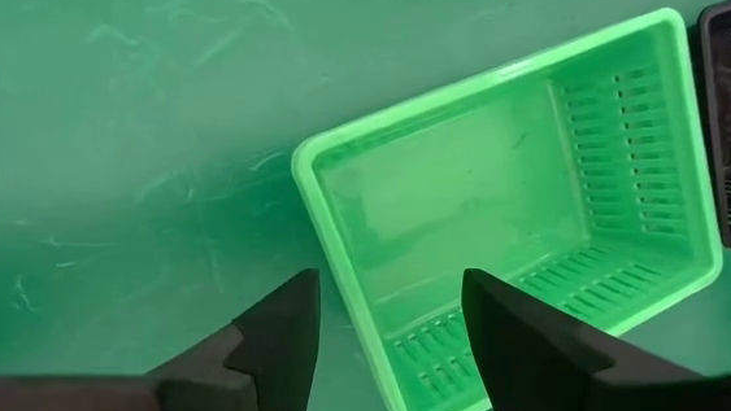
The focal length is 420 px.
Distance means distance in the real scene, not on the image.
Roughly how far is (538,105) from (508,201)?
0.164ft

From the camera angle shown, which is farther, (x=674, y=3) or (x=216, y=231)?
(x=674, y=3)

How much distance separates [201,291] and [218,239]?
0.025m

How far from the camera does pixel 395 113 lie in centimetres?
13.4

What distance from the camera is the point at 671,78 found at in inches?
6.38

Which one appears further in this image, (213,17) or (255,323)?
(213,17)

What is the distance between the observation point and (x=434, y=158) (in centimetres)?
20.3

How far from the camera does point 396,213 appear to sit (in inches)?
7.87

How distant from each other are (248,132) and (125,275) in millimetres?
81

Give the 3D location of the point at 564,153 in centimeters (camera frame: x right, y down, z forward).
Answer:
(10.2, -2.7, 22.0)

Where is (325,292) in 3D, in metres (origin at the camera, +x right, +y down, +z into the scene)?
(-0.020, 0.042, 0.201)

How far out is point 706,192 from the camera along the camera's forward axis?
17.0 centimetres

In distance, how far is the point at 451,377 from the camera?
0.544ft

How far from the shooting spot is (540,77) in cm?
21.1

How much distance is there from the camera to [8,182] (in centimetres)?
15.9

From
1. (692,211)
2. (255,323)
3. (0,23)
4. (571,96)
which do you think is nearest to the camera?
(255,323)

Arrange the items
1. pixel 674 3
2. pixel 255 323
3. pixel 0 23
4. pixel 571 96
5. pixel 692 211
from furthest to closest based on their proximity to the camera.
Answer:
1. pixel 674 3
2. pixel 571 96
3. pixel 692 211
4. pixel 0 23
5. pixel 255 323

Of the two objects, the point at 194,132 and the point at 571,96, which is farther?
the point at 571,96

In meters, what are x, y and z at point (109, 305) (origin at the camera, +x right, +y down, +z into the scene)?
(-0.110, 0.043, 0.174)

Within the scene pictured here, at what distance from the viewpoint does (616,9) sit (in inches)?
9.11

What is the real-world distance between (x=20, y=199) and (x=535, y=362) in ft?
0.625

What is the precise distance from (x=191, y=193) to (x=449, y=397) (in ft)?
0.440

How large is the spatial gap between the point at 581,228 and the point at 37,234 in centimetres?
25.4
